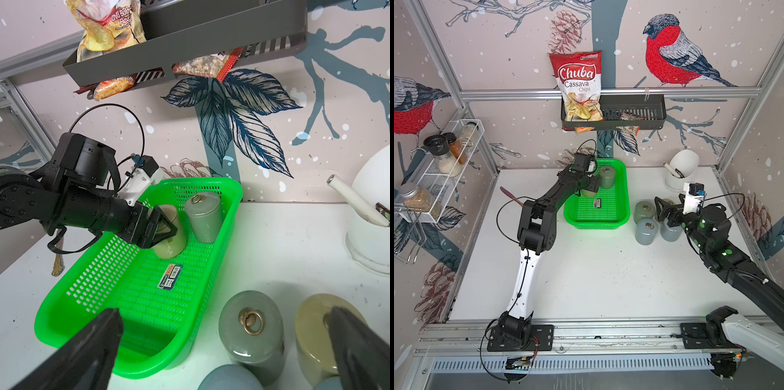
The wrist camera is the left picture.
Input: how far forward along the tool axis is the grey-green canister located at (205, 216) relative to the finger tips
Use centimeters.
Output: 32.5 cm
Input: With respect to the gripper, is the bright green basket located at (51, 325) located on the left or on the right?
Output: left
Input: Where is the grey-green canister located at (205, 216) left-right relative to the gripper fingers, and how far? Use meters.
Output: left 0.039 m
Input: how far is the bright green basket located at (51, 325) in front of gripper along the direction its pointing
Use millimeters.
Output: 146 mm
